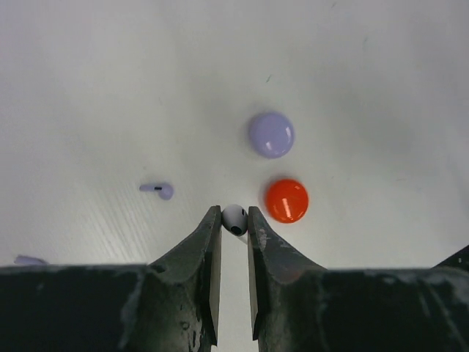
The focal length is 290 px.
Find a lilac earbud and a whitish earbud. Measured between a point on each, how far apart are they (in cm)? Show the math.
Lilac earbud: at (158, 190), depth ≈ 29.3 cm
Whitish earbud: at (235, 218), depth ≈ 13.5 cm
Offset in the image plane ≈ 8.1 cm
Depth offset = 29.3 - 13.5 = 15.8 cm
Straight-line distance = √(offset in the image plane² + depth offset²) = √(8.1² + 15.8²) = 17.8 cm
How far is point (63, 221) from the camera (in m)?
0.27
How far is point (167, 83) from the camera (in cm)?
29.5
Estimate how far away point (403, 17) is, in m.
0.36
